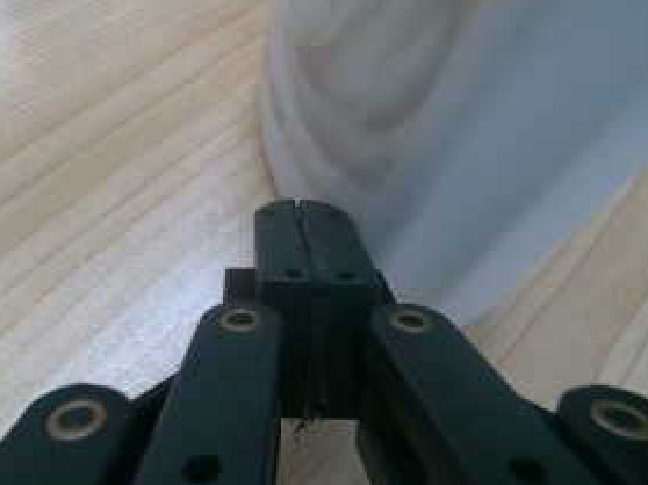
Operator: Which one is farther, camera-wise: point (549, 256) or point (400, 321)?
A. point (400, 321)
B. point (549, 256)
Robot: B
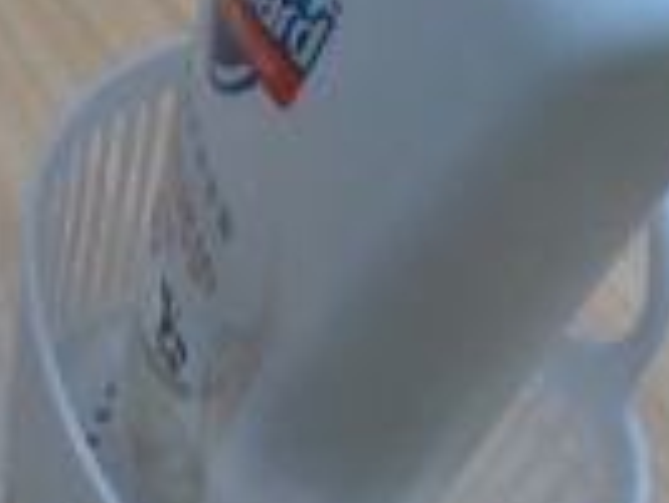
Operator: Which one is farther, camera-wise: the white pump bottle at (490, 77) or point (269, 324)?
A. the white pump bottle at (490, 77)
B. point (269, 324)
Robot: B
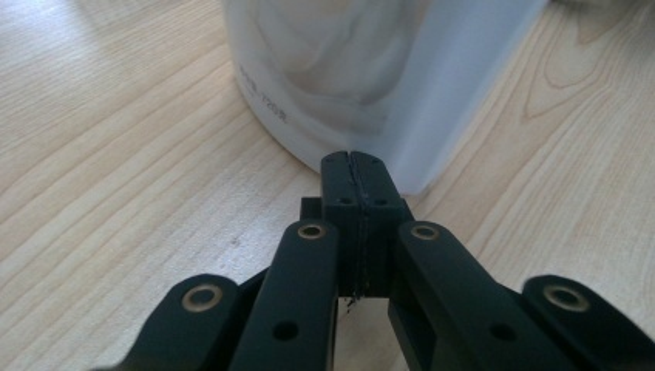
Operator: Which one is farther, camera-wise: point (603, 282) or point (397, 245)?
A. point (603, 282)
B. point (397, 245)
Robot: A
